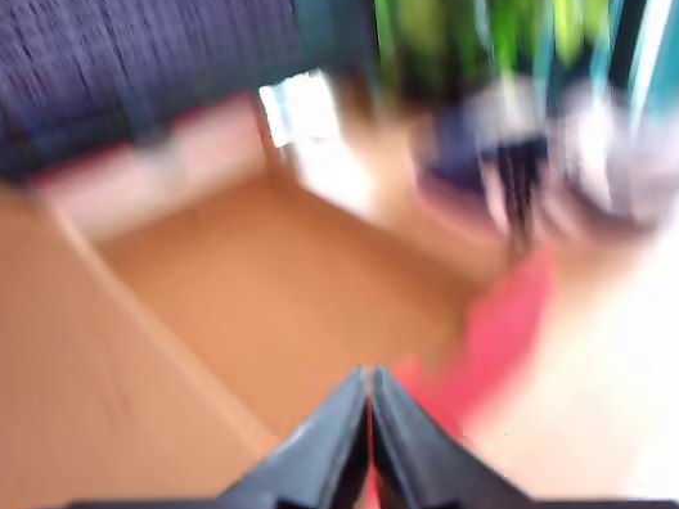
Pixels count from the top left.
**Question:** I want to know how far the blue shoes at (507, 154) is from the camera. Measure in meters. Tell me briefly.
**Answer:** The range from the camera to the blue shoes at (507, 154) is 0.61 m.

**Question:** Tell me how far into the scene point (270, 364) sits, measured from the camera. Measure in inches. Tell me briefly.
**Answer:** Measured from the camera, point (270, 364) is 19 in away.

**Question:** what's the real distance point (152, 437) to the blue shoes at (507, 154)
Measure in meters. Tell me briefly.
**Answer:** The Euclidean distance from point (152, 437) to the blue shoes at (507, 154) measures 0.46 m.

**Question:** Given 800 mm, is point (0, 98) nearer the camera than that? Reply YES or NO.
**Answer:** YES

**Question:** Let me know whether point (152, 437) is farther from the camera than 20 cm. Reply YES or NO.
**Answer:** YES

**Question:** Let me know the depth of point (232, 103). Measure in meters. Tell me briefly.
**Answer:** The depth of point (232, 103) is 0.58 m.

